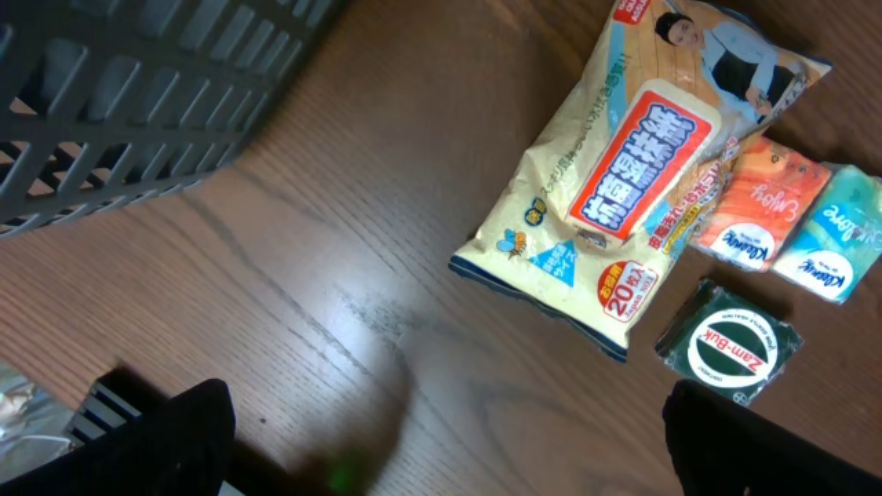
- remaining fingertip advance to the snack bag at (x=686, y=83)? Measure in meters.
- 0.183 m
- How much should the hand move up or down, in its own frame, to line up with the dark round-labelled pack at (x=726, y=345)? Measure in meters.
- 0.110 m down
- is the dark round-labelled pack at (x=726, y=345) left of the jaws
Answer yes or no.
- No
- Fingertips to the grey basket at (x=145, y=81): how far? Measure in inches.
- 6.5 in
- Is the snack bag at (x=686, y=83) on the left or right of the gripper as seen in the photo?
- Right
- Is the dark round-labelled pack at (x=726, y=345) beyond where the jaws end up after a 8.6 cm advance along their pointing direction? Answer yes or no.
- Yes
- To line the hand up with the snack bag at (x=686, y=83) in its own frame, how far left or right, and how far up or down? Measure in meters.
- 0.131 m right, 0.047 m up
